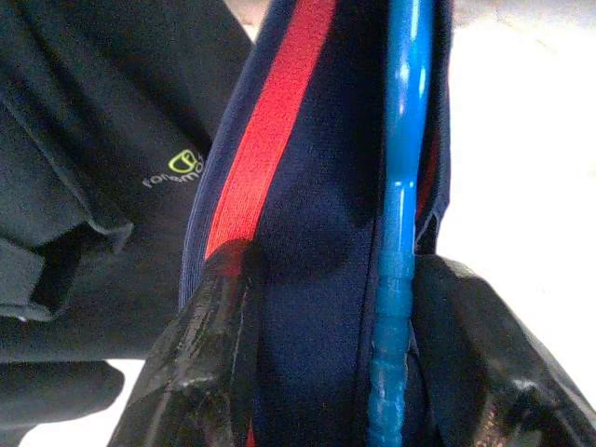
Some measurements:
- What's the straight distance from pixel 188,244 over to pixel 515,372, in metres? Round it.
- 0.08 m
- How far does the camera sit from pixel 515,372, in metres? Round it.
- 0.06 m
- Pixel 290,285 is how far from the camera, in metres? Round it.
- 0.11 m
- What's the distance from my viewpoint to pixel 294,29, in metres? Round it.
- 0.09 m
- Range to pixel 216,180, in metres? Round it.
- 0.10 m
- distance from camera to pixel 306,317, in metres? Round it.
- 0.10 m
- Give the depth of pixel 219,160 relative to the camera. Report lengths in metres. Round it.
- 0.10 m
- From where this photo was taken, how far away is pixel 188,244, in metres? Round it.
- 0.11 m
